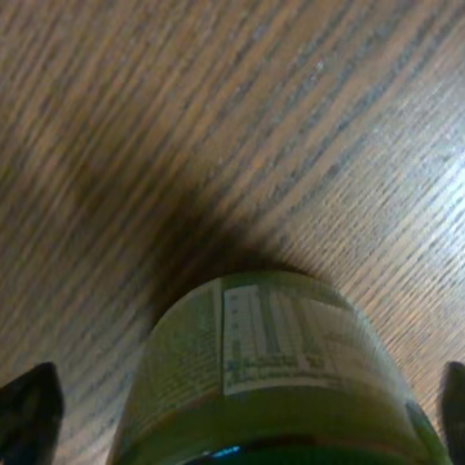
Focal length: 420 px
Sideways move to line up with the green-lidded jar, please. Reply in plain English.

The TCP must translate sideways to align with the green-lidded jar, by 0.3 cm right.

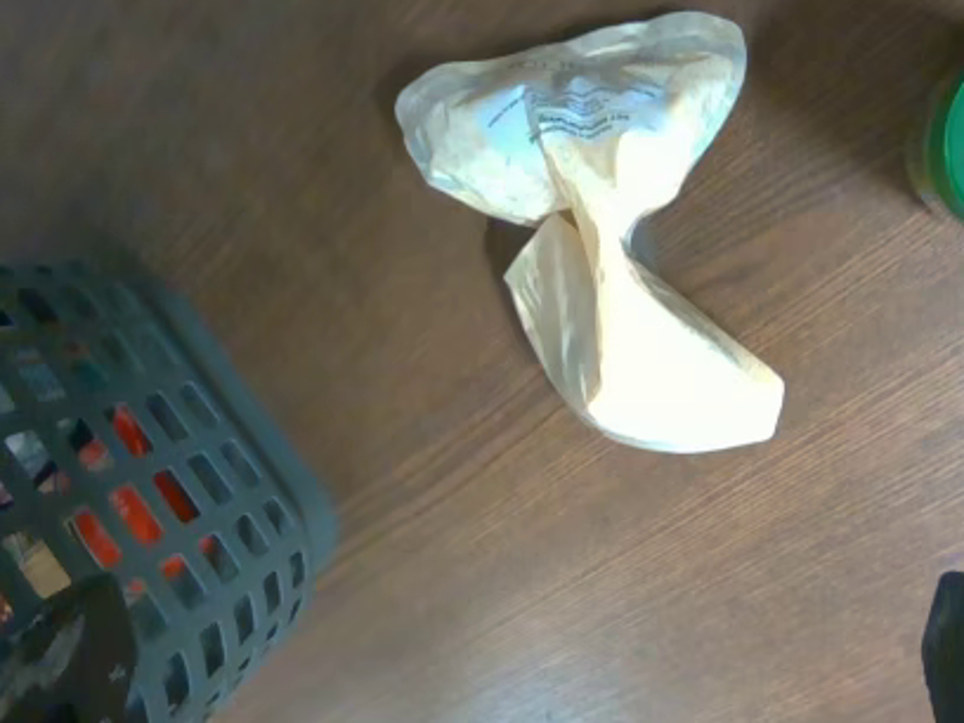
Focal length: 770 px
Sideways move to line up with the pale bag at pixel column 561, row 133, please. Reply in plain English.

The TCP must translate sideways to align with the pale bag, by 0.7 cm right.

